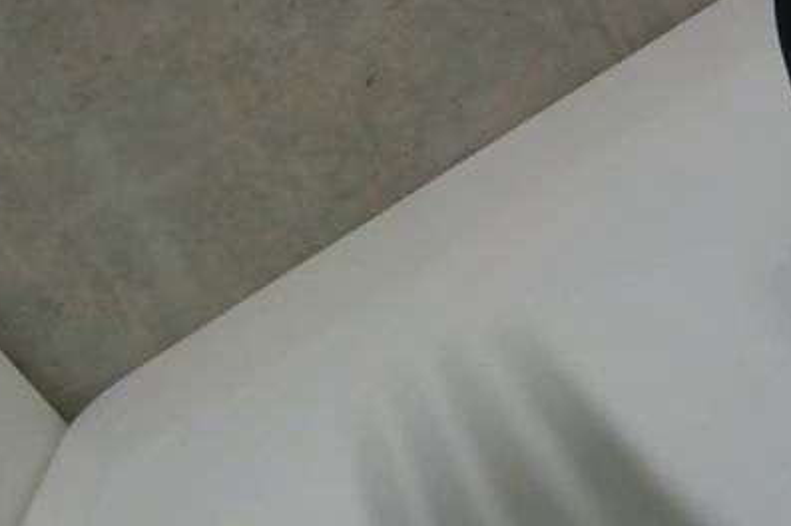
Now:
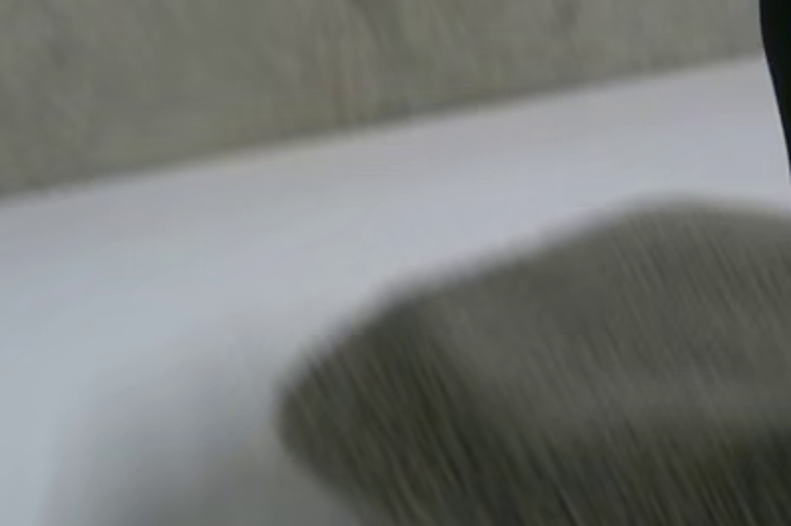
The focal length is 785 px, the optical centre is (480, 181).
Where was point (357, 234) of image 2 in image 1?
[712, 129]
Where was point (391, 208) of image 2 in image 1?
[725, 99]
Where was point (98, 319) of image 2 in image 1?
[544, 266]
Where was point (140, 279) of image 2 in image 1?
[549, 229]
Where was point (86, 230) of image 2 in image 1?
[465, 213]
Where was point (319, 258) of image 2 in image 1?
[695, 158]
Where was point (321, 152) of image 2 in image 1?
[613, 83]
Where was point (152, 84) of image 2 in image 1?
[450, 79]
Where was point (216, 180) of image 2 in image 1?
[538, 139]
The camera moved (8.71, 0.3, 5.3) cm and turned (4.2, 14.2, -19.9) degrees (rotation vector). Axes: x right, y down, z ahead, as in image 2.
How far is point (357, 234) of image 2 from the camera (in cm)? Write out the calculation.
In image 1: (712, 129)
Lens distortion: small
Without the rotation = (712, 129) rotated by (-4.2, -14.2, 19.9) degrees = (509, 233)
Disparity in x = 509 − 357 = 152 px
Pixels from centre = 509 − 480 = 29 px
Depth = (focal length × move right − pixels from centre × move ahead) ÷ disparity = (785 × 8.71 − 29 × 5.3) ÷ 152 = (6837.35 − 153.7) ÷ 152 = 6683.65 ÷ 152 = 44.0 cm
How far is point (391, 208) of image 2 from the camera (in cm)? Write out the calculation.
In image 1: (725, 99)
Lens distortion: small
Without the rotation = (725, 99) rotated by (-4.2, -14.2, 19.9) degrees = (529, 210)
Disparity in x = 529 − 391 = 138 px
Pixels from centre = 529 − 480 = 49 px
Depth = (focal length × move right − pixels from centre × move ahead) ÷ disparity = (785 × 8.71 − 49 × 5.3) ÷ 138 = (6837.35 − 259.7) ÷ 138 = 6577.65 ÷ 138 = 47.7 cm
